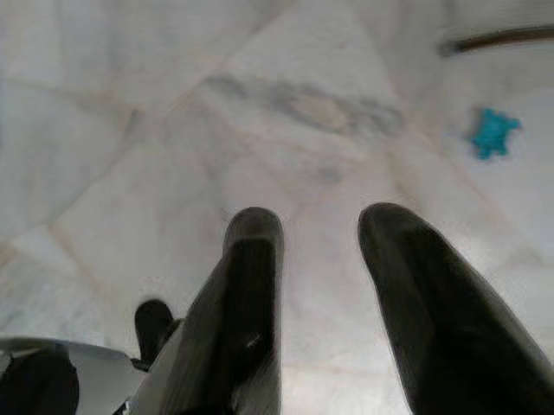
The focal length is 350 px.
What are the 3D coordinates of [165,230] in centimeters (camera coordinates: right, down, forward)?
(-20.2, 4.8, 63.5)

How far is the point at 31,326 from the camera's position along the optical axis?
24.90 inches

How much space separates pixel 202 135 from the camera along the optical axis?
643 mm

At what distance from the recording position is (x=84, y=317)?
2.064ft

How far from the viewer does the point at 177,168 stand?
64.2 centimetres

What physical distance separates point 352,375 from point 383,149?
401 mm

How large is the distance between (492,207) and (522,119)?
0.545 ft

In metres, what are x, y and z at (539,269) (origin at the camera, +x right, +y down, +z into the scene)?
(0.459, 0.114, 0.609)

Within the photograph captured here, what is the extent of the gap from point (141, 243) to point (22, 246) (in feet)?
0.733

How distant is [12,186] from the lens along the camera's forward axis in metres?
0.654

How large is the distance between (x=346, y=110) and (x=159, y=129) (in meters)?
0.345

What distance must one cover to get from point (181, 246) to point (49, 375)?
0.363 meters

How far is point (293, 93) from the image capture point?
641 mm

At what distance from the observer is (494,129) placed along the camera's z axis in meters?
0.605

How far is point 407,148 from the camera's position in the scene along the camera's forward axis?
0.625 meters

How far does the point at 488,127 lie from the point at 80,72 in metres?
0.755

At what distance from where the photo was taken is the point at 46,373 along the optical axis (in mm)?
272

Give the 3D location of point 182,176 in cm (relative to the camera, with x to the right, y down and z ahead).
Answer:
(-17.3, -4.9, 64.0)
